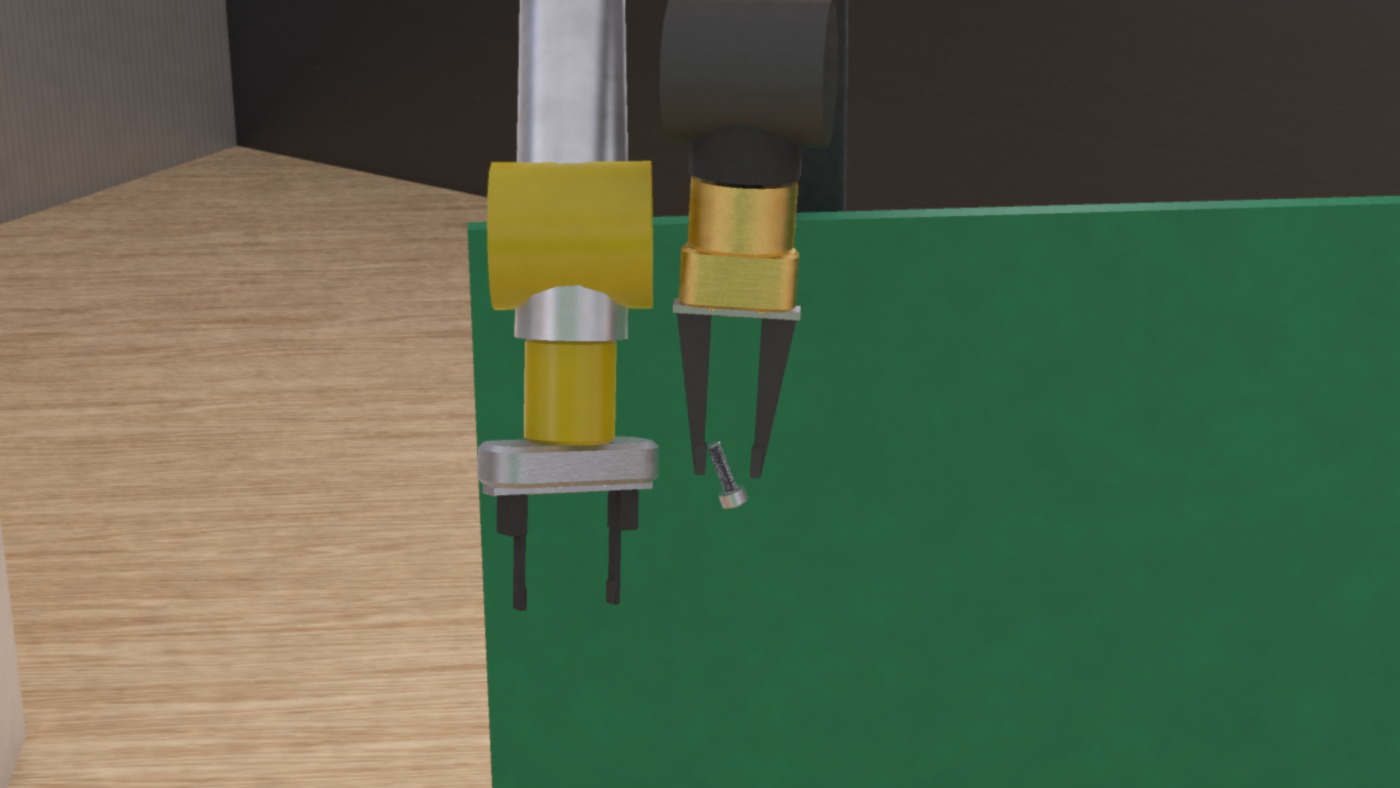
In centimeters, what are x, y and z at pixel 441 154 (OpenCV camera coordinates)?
(-66.6, -61.7, 658.7)

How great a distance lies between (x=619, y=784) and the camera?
218.8 cm

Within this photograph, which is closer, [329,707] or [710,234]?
[710,234]

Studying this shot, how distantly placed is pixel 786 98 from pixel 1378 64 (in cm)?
369.9

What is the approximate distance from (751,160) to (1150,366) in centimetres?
53.9

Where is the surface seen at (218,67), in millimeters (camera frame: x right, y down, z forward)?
(-1296, -879, 6888)

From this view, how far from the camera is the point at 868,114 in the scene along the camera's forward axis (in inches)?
228.59

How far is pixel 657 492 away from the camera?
2091 mm

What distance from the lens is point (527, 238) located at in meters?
1.707

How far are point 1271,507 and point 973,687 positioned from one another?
11.51 inches

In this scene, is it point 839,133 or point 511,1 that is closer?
point 839,133

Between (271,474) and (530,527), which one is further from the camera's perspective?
(271,474)

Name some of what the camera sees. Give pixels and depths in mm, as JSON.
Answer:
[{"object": "bolt", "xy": [731, 490], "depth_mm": 1766}]

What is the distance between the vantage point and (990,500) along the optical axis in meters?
2.114

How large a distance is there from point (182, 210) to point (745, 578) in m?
4.584

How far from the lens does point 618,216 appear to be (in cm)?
170.7

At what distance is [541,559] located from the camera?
210.6cm

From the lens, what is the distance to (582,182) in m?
1.720
